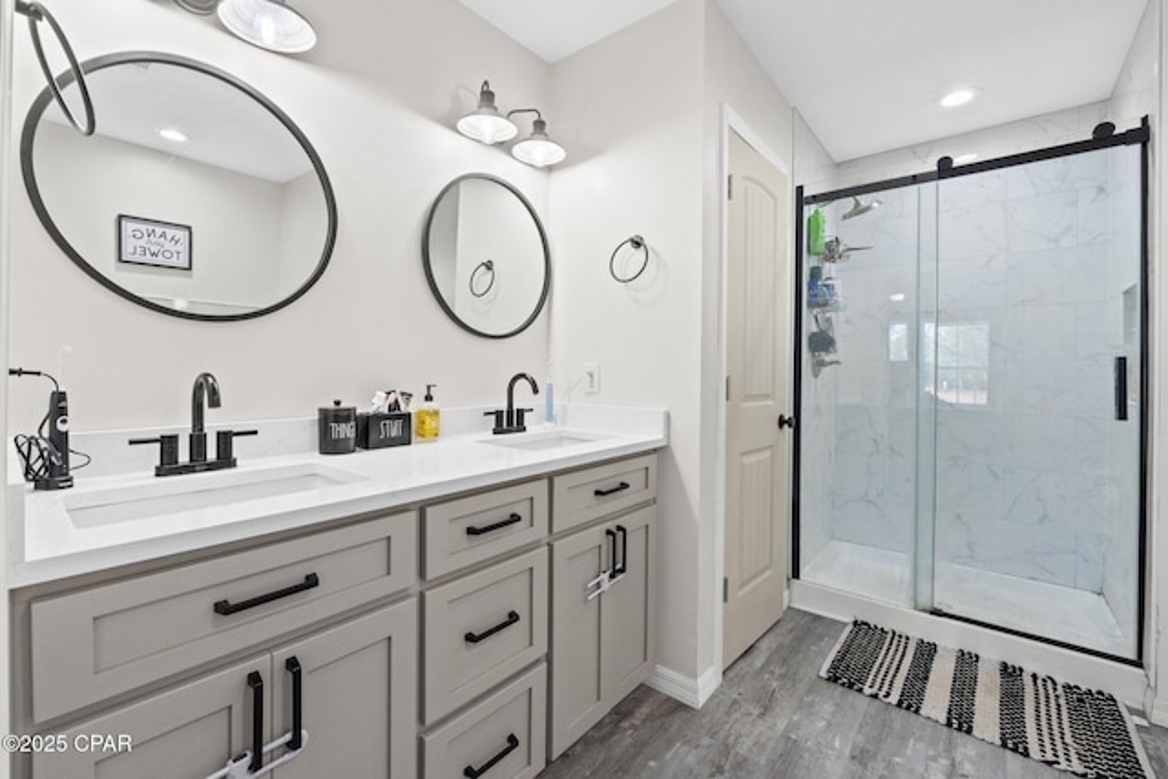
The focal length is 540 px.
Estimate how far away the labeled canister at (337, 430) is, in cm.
158.5
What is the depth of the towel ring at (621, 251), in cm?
205.9
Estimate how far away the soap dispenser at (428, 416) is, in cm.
186.2
